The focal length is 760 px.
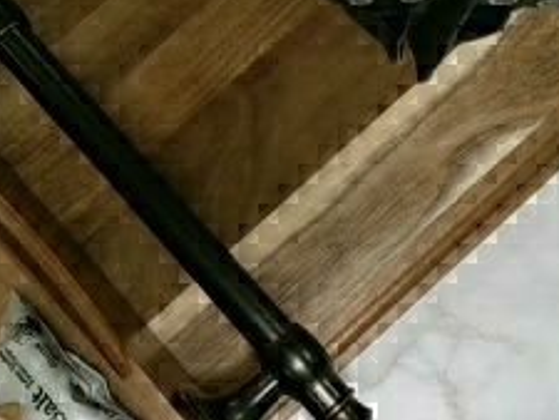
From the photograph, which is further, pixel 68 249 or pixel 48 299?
pixel 68 249

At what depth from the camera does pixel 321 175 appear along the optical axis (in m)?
0.43

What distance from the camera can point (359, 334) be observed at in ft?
1.39

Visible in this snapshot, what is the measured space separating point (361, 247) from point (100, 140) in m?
0.16

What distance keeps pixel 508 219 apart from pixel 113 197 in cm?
22.5

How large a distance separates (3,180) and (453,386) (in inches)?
10.44

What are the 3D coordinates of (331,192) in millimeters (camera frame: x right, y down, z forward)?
(29, -10, 433)

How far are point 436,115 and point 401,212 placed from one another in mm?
59

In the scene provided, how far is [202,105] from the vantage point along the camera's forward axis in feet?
1.44

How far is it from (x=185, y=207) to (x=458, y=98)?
0.575 feet

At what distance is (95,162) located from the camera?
0.37 metres

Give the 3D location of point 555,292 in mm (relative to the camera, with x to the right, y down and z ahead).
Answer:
(155, 46, 437)

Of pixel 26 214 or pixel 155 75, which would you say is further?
pixel 155 75

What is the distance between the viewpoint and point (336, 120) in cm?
43.8

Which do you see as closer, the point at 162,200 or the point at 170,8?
the point at 162,200

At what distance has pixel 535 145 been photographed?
43.7 centimetres

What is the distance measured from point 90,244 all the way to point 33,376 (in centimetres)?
8.9

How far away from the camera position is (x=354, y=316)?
424mm

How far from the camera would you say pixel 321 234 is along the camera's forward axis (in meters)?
0.43

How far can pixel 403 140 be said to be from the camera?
0.44 meters

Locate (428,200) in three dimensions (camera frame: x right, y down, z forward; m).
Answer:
(0.084, -0.006, 0.433)
